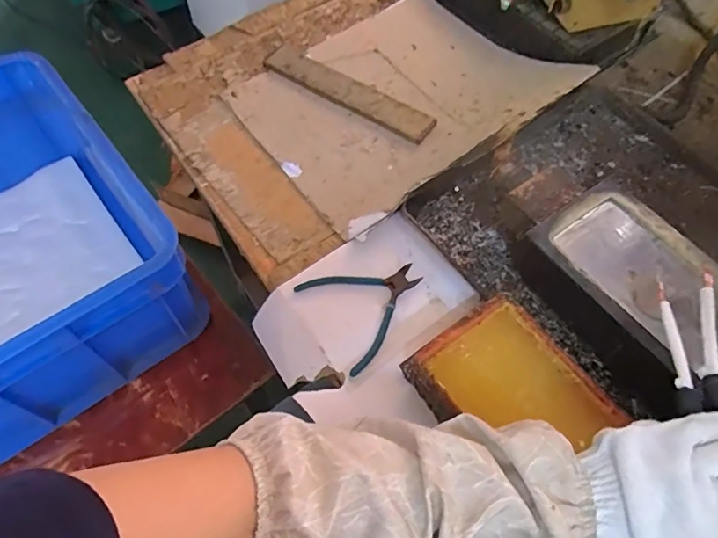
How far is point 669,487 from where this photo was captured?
1.040ft

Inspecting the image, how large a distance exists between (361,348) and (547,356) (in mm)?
196

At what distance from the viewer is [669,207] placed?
0.683 meters

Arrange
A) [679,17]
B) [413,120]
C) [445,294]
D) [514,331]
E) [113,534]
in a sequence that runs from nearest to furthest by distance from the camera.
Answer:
[113,534]
[514,331]
[445,294]
[413,120]
[679,17]

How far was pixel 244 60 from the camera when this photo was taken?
845mm

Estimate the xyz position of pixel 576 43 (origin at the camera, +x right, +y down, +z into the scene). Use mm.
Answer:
(342, -355, 799)

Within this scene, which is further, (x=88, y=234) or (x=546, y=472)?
(x=88, y=234)

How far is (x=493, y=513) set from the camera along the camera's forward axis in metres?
0.319

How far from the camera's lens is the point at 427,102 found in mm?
796

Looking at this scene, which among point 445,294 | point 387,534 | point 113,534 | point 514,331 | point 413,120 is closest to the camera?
point 113,534

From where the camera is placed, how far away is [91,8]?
177.6cm

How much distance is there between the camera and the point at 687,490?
316mm

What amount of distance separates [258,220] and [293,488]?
447 millimetres

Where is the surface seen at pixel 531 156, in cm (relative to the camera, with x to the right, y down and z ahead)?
(24.5, -15.9, 72.0)

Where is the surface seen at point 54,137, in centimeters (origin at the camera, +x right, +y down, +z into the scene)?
(-46.3, -20.0, 77.0)

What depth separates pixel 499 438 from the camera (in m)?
0.344

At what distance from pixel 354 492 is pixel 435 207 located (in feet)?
1.428

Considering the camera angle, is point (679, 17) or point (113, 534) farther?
point (679, 17)

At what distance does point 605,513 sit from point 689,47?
846 mm

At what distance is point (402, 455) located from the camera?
0.341 m

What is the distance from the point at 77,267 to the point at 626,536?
74.2 centimetres

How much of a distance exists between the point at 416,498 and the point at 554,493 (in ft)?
0.293
